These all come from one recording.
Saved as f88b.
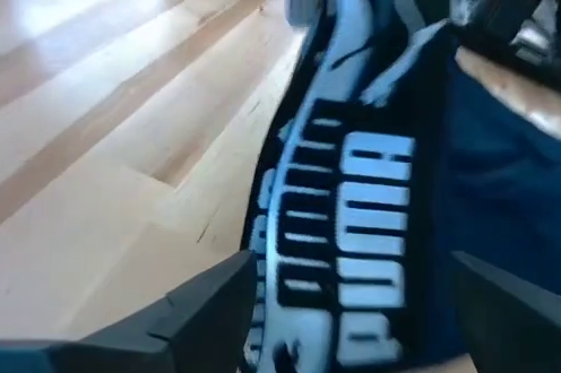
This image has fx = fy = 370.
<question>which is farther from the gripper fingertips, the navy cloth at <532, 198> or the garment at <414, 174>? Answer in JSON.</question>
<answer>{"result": "navy cloth"}</answer>
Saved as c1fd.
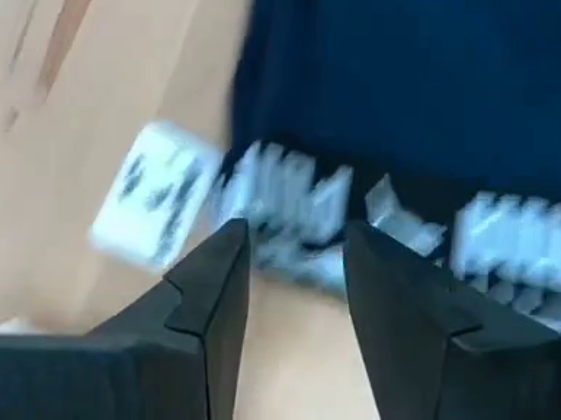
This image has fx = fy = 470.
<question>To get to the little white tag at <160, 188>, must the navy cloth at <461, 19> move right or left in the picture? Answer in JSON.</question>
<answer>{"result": "left"}</answer>
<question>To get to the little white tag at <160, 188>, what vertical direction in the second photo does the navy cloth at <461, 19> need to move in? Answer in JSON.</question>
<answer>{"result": "down"}</answer>
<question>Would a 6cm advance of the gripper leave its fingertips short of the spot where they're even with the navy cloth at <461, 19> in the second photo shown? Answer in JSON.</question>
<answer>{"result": true}</answer>
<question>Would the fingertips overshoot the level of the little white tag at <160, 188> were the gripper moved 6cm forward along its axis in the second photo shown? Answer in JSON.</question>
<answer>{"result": false}</answer>
